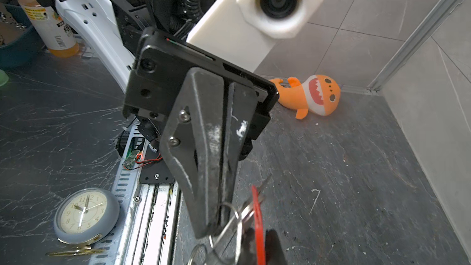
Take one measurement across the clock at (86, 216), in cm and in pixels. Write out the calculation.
Real size ≈ 9.0 cm
Edge pixels: (74, 192), (98, 240)
Apparent size = √((98 - 74)² + (240 - 192)²) = 54 px
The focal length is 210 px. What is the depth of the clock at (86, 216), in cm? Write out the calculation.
Distance = focal length × real size / apparent size = 210 × 9.0 / 54 = 35.0 cm
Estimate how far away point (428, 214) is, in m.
0.573
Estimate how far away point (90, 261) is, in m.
0.359
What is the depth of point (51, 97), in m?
0.504
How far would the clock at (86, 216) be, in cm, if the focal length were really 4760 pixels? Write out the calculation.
Distance = focal length × real size / apparent size = 4760 × 9.0 / 54 = 793.3 cm
